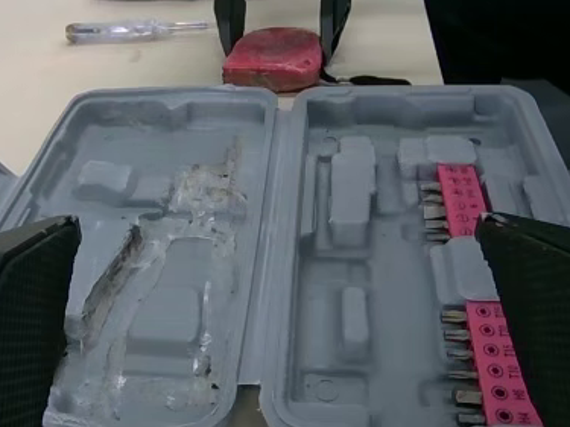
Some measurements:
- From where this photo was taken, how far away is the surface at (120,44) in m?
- ~0.429 m
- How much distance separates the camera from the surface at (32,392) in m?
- ~0.078 m
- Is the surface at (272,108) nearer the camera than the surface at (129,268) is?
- no
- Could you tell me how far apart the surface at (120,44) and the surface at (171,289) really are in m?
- ~0.255 m
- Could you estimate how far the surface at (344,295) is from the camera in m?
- ~0.233 m
